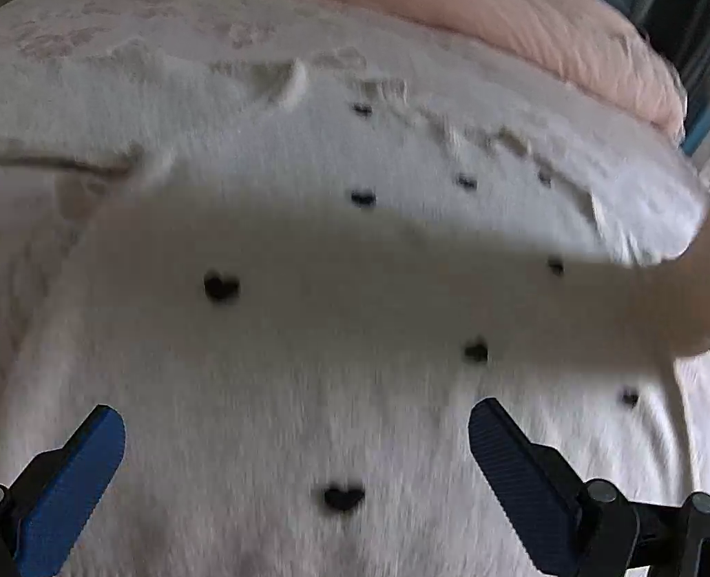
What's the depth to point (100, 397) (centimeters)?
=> 16.4
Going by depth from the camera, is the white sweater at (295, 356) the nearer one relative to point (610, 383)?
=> Yep
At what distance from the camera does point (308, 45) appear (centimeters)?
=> 46.4
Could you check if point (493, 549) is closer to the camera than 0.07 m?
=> Nope
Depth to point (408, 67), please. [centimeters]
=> 52.1
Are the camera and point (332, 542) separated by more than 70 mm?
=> Yep
